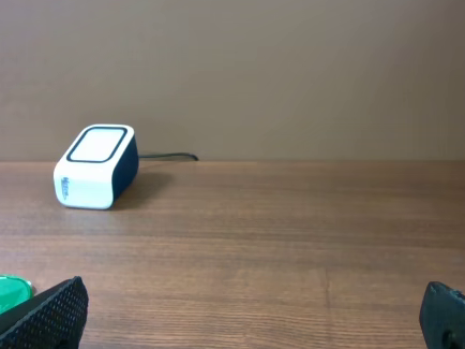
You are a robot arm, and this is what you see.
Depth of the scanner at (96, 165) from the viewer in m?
0.482 meters
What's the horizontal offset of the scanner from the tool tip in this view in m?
0.221 meters to the left
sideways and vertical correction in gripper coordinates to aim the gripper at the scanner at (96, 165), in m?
0.221 meters to the left, then 0.124 meters down
